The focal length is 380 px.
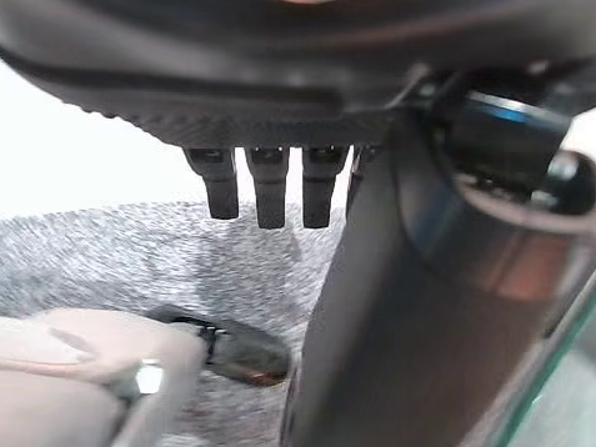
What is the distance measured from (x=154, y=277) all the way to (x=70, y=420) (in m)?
0.341

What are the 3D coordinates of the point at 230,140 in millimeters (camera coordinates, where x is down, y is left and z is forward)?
(-18, 15, 84)

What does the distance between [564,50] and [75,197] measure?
0.494 metres

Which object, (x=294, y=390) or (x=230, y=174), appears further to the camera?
(x=230, y=174)

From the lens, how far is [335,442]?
0.272 ft

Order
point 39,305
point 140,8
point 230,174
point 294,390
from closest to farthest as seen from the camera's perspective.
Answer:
point 140,8 < point 294,390 < point 230,174 < point 39,305

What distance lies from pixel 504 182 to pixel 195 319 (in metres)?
0.407

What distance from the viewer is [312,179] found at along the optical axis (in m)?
0.163

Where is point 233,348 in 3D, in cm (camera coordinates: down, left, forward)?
(14.3, 7.4, 41.7)

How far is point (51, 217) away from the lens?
1.425 ft

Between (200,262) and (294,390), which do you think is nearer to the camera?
(294,390)

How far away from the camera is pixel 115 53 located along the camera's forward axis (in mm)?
51

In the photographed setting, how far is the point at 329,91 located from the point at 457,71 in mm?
17

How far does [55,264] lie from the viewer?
42.6cm

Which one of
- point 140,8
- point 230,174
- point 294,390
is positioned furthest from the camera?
point 230,174

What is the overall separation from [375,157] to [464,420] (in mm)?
54

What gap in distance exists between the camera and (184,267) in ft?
1.494

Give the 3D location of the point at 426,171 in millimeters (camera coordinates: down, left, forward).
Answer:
(-7, -18, 55)

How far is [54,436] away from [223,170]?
0.337 ft

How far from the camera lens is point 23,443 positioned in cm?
9.7

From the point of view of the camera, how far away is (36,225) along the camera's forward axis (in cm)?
42.9

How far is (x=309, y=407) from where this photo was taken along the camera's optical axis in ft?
0.281

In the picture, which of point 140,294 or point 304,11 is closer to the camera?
point 304,11
